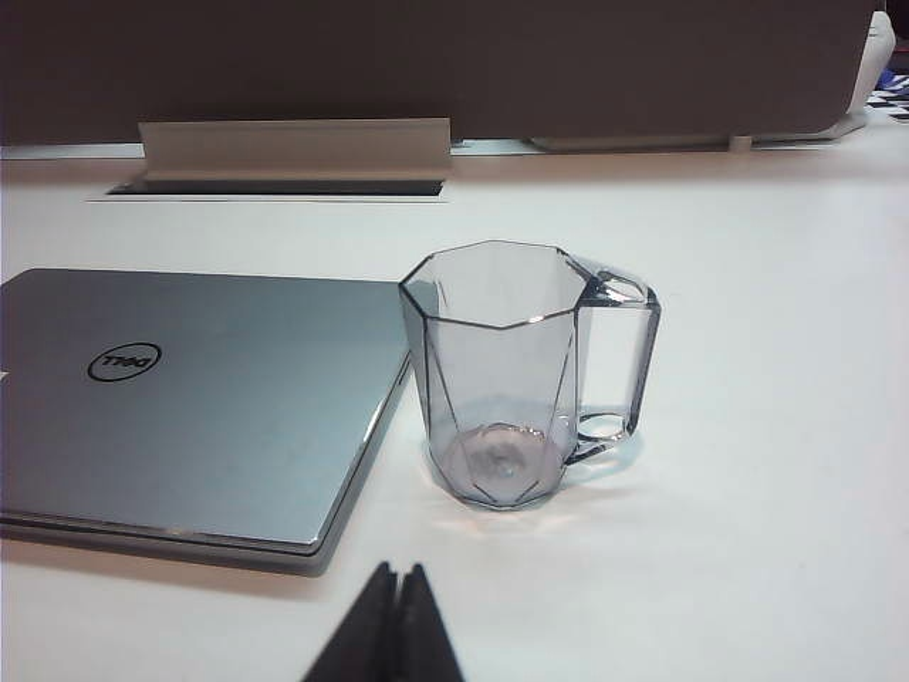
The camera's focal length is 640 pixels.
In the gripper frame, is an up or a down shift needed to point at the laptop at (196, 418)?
The gripper should go down.
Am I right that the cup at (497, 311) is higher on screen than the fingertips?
Yes.
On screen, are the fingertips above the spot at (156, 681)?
Yes.
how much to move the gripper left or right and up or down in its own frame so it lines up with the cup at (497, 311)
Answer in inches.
It's 0.8 inches right and 2.7 inches down in the gripper's frame.
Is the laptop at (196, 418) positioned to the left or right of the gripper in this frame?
Left, judging by the image.
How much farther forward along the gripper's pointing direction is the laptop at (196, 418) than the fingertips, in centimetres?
Roughly 19.7 centimetres.
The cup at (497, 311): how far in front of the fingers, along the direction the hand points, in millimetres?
210 millimetres ahead.
